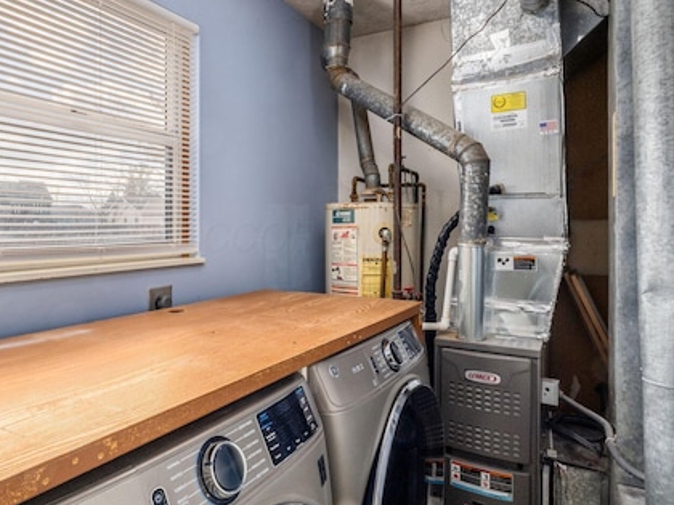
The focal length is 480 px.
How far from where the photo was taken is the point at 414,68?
2951 millimetres

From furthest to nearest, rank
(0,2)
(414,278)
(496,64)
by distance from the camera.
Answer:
(414,278) > (496,64) > (0,2)

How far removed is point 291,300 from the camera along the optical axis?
6.48 ft

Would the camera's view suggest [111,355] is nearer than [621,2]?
Yes

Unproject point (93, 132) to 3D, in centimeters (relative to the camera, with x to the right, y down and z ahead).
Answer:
(-81, -40, 155)

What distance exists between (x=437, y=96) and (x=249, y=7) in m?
1.22

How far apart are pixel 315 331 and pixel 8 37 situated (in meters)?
1.20

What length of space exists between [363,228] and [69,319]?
139cm

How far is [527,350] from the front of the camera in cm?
186

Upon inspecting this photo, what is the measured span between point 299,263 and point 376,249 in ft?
1.58

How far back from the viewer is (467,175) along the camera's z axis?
2.04 m

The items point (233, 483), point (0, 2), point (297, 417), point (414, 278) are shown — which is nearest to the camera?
point (233, 483)

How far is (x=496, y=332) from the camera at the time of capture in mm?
2070

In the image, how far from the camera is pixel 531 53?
6.85 feet

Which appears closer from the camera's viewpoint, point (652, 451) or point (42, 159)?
point (652, 451)

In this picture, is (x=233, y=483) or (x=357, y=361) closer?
(x=233, y=483)

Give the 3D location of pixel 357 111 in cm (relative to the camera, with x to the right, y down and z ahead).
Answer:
(11, -82, 279)

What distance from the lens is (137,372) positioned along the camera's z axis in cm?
97

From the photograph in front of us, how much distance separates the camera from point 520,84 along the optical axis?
2111mm

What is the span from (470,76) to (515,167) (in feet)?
1.53

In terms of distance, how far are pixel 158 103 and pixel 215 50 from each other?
1.41 feet

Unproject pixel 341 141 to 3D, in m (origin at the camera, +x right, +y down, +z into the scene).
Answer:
(0.02, -0.72, 3.12)

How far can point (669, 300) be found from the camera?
0.99 m
